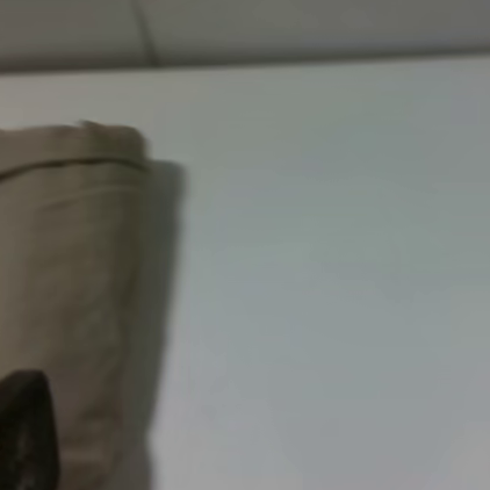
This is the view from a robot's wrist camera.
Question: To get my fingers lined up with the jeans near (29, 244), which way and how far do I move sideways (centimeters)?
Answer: Looks like 16.4 cm left.

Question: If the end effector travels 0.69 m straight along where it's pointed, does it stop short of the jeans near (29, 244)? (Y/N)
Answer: N

